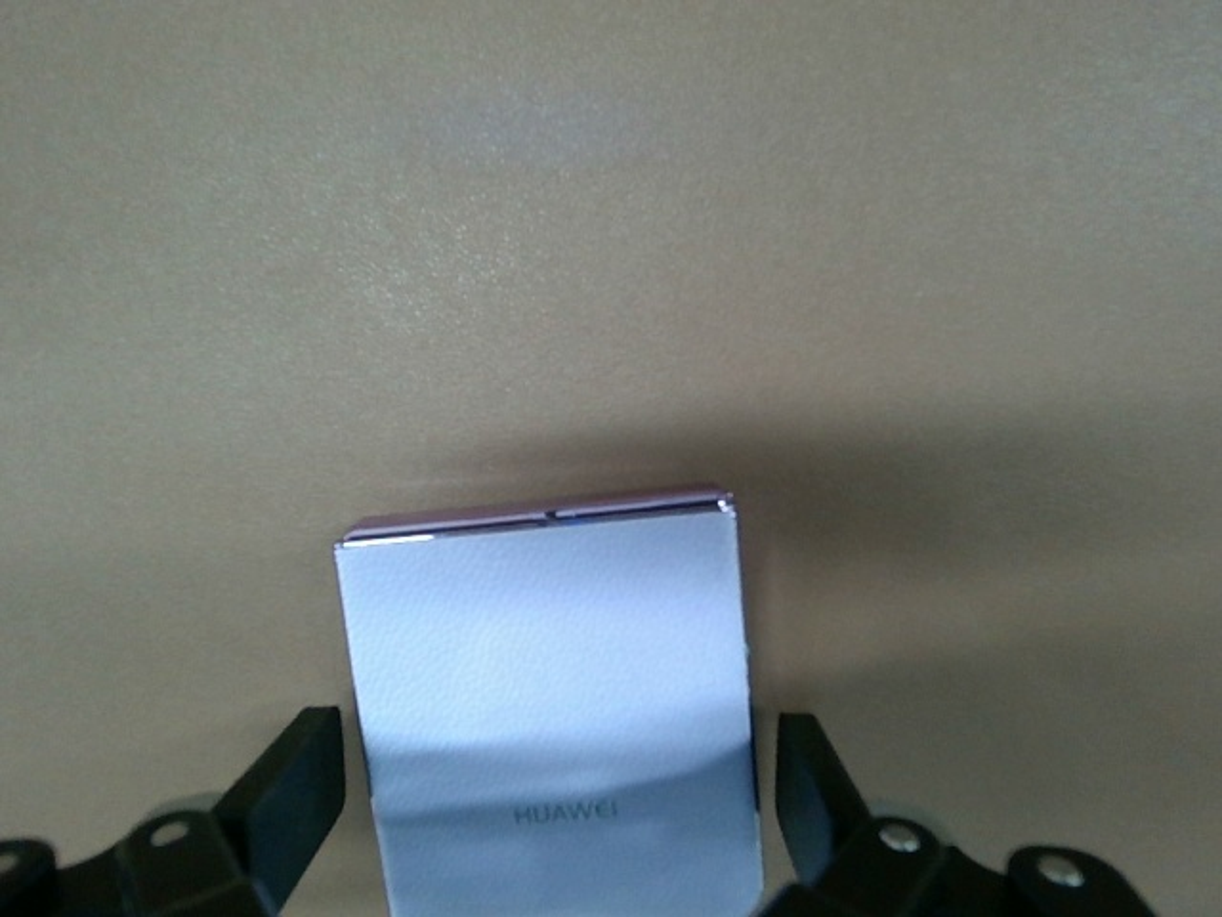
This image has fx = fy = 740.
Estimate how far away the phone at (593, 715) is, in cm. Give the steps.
Actual size ≈ 7.0 cm
Edge pixels: (364, 736), (750, 702)
Size in the image = √((750 − 364)² + (736 − 702)²) = 387 px
Depth = focal length × actual size / size in the image = 740 × 7.0 / 387 = 13.4 cm
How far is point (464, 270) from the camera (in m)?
0.143
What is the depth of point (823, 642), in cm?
15.1
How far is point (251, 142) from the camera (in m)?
0.140
